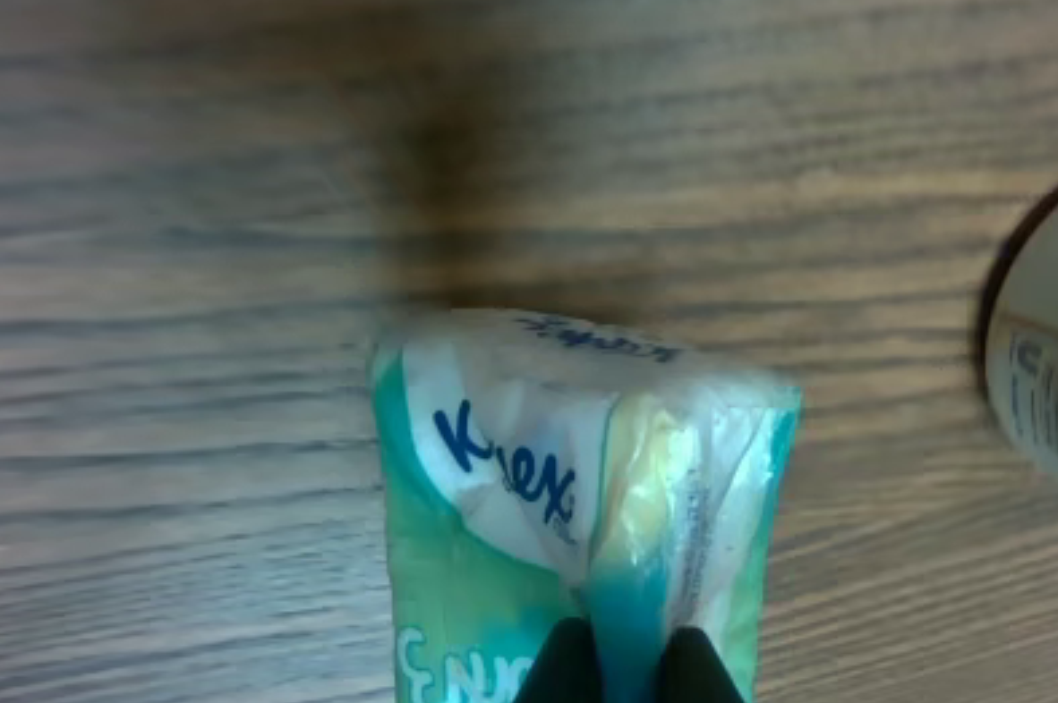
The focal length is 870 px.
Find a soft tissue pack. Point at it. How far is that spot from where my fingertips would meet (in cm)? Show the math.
Where the fingertips would meet: at (656, 669), depth ≈ 9.5 cm
Soft tissue pack: at (586, 444), depth ≈ 8.9 cm
Ahead = object depth - fingertip depth = 8.9 - 9.5 = -0.6 cm
Right of the fingertips ≈ -0.7 cm
Down from the fingertips ≈ -2.5 cm
Total distance = √(ahead² + right² + down²) = √((-0.6)² + (-0.7)² + (-2.5)²) = 2.7 cm
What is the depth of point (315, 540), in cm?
14.8
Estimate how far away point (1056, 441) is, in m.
0.149
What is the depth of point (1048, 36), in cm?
14.8
